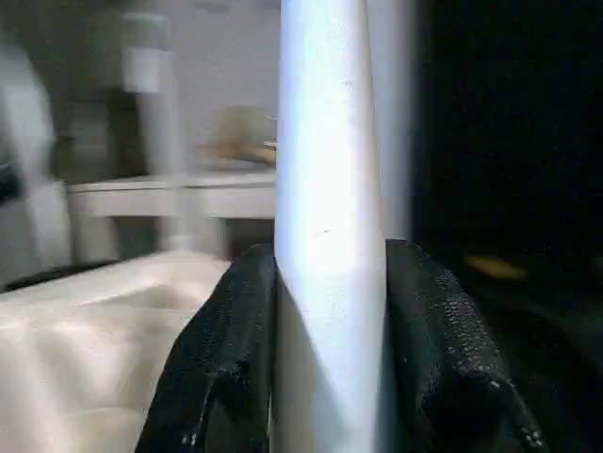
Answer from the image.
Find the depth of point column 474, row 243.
67.5 cm

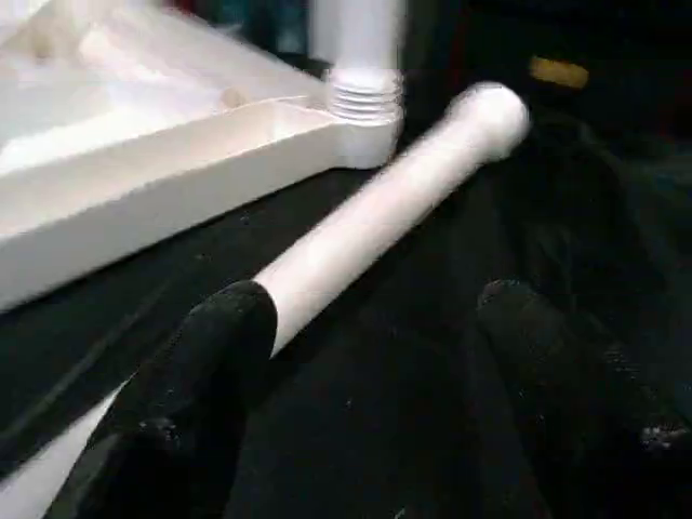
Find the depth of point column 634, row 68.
50.5 cm

